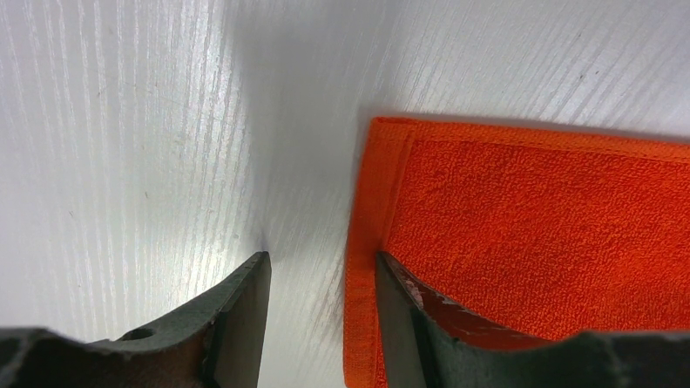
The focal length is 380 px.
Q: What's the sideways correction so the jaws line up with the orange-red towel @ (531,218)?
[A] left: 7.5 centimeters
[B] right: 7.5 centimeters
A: [B]
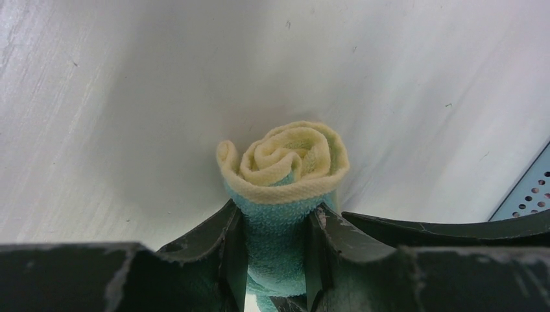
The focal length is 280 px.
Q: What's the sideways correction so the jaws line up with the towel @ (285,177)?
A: Right: 0.4 centimeters
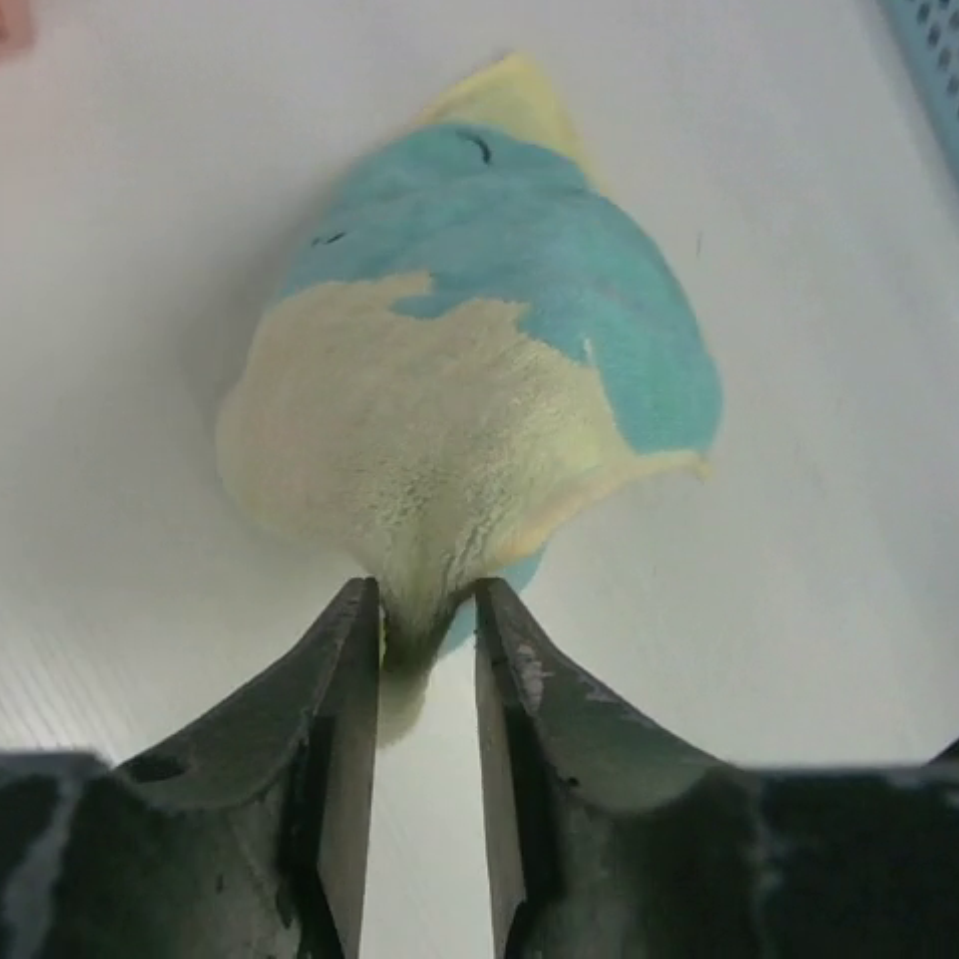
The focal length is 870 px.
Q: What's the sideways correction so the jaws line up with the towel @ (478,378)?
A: Right: 1.0 centimeters
